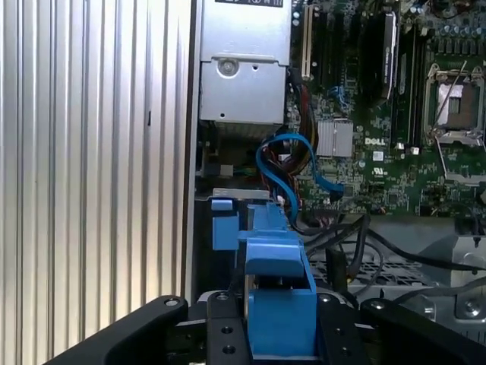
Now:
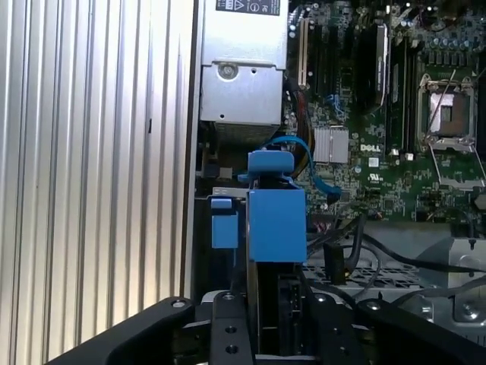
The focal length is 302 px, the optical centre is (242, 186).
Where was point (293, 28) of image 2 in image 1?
[297, 15]
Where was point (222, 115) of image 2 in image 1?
[222, 114]
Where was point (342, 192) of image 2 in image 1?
[345, 187]
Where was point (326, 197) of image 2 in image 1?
[329, 193]
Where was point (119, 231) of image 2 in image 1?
[120, 226]
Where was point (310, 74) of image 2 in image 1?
[315, 64]
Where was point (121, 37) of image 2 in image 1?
[118, 25]
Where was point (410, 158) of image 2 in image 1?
[416, 152]
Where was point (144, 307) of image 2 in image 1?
[146, 301]
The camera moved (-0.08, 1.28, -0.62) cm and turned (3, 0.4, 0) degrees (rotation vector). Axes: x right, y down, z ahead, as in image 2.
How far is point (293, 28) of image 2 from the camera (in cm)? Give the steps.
In image 1: (297, 15)
Lens distortion: small
Without the rotation = (297, 15) rotated by (-3, -0.4, 0) degrees = (293, 35)
Disparity in y = 35 - 28 = 7 px, too small to triangulate
Estimated depth ≈ 37.2 cm
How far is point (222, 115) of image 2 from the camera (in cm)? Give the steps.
In image 1: (222, 114)
Lens distortion: small
Without the rotation = (222, 114) rotated by (-3, -0.4, 0) degrees = (220, 130)
Disparity in y = 130 - 115 = 15 px
Pixels from centre = 130 - 186 = -56 px
Depth = (focal length × move down - pixels from centre × move ahead) / disparity = (302 × 1.28 - (-56) × (-0.62)) / 15 = (386.56 - 34.72) / 15 = 351.84 / 15 = 23.5 cm
